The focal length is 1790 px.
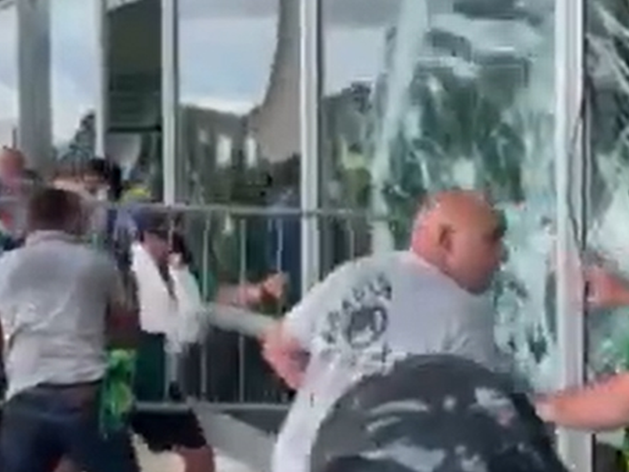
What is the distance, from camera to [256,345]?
7002 mm

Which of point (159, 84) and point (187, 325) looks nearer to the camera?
point (187, 325)

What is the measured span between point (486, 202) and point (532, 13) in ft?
5.21

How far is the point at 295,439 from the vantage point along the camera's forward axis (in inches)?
134

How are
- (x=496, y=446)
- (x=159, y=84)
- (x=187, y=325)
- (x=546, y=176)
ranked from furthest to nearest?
1. (x=159, y=84)
2. (x=187, y=325)
3. (x=546, y=176)
4. (x=496, y=446)

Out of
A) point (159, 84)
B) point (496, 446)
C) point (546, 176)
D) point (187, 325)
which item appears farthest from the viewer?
point (159, 84)

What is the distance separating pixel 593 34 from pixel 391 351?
1438 mm

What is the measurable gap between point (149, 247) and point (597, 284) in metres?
2.61

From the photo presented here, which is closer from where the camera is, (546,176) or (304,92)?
(546,176)

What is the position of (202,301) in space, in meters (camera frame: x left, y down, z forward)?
(0.44, 0.26, 7.12)

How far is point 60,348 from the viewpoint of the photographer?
17.5 feet

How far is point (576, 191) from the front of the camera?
15.0 ft

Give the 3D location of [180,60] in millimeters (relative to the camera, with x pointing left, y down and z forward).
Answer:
(657, -858, 8747)

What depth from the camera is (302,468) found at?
1.83 metres

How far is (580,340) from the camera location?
4.62m

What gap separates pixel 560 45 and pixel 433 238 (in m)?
1.39

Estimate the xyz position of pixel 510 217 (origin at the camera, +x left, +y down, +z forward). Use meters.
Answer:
(-0.55, -0.05, 5.08)

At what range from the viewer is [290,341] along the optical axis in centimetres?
355

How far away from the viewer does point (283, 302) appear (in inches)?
278

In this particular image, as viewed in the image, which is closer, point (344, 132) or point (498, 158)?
point (498, 158)

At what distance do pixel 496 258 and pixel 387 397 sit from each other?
6.93 feet

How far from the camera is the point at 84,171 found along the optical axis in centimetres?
734

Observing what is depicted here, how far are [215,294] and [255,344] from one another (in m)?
0.50
